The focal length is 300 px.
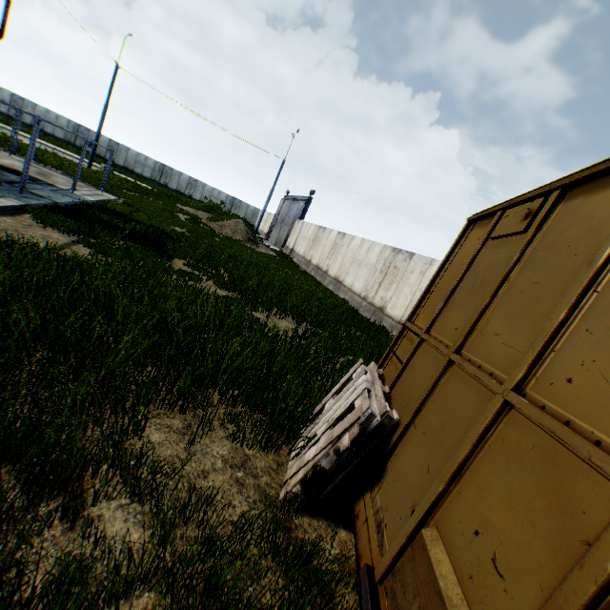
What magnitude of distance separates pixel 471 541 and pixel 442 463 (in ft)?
1.78

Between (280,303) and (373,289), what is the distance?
7.41 m

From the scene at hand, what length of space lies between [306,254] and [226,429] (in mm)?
22190

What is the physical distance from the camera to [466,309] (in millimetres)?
2934

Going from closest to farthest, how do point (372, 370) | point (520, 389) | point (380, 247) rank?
point (520, 389) < point (372, 370) < point (380, 247)

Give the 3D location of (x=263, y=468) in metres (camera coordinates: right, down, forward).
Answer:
(-0.45, 1.78, 3.31)

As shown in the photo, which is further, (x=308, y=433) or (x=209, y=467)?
(x=308, y=433)

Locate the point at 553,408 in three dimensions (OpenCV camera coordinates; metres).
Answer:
(1.24, 0.51, 1.52)

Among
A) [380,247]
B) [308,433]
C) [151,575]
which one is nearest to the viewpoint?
[151,575]

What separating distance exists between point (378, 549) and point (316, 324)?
7.27 metres

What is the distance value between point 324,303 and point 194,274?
17.1 feet

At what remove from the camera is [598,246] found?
1734 mm

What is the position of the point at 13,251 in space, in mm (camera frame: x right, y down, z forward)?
(-4594, -850, 4812)

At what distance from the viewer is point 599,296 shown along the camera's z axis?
63.3 inches

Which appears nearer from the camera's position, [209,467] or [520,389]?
[520,389]

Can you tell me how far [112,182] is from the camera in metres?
18.0

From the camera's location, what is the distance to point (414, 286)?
12641 millimetres

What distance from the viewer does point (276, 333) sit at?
22.9 feet

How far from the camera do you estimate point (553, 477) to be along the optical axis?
52.8 inches

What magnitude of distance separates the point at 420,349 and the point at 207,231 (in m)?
17.1

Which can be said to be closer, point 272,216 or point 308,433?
point 308,433

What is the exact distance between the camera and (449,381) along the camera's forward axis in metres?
2.54

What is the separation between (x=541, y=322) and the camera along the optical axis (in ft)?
6.25
